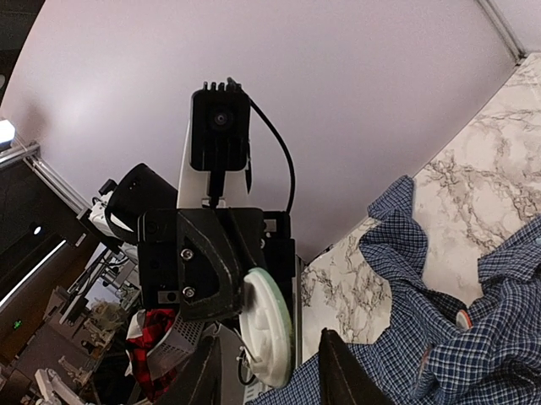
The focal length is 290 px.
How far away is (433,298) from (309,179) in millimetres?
385

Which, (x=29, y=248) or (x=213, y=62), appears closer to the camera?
(x=213, y=62)

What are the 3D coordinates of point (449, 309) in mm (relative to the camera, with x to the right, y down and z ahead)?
(186, 109, 237)

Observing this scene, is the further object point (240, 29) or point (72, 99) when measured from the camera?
point (72, 99)

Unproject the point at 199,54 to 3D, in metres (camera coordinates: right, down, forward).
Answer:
(-0.125, -0.288, 0.516)

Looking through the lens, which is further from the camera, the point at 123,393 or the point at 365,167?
the point at 123,393

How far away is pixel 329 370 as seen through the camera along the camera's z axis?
7.3cm

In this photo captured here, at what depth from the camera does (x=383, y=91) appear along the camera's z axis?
1.692 ft

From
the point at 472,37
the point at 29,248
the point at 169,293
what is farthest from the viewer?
the point at 29,248

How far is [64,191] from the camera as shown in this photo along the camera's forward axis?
2.131 ft

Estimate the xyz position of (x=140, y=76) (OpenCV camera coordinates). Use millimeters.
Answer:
(-259, -263, 541)

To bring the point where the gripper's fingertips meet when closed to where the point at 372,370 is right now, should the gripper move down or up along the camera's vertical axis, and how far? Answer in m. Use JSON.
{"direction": "down", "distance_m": 0.140}

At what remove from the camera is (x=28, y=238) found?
12.181ft

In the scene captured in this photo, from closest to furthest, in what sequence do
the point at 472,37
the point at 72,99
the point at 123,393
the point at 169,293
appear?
the point at 169,293, the point at 472,37, the point at 72,99, the point at 123,393

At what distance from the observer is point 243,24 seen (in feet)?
1.596

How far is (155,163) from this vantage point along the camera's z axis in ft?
2.031

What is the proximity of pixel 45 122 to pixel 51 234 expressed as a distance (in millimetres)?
4666

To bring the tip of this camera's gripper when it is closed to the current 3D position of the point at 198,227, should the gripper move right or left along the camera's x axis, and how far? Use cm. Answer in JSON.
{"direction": "left", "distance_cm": 3.3}

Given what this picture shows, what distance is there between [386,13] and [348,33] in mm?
94

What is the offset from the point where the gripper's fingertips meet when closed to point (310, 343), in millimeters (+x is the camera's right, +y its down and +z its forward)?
(73, 175, 326)

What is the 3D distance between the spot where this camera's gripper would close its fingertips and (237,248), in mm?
48

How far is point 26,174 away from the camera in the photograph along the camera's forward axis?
2.952 m

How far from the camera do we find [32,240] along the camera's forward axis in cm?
376.4

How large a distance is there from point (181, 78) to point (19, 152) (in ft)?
1.586

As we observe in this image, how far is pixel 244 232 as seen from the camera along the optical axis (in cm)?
13.8

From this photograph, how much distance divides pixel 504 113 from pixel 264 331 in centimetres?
53.6

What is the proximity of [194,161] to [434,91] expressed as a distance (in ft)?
1.818
